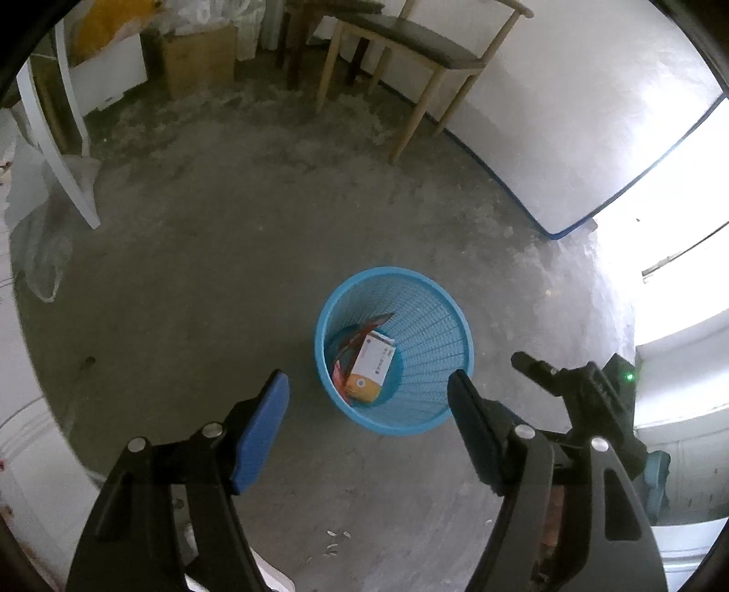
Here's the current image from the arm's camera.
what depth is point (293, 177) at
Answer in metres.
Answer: 0.71 metres
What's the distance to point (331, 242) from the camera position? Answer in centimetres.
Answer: 68 centimetres
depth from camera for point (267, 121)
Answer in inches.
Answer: 30 inches
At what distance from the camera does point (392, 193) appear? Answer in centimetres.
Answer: 79 centimetres
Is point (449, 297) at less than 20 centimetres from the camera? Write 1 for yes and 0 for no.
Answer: 0
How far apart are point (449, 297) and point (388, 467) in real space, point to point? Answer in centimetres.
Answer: 39 centimetres
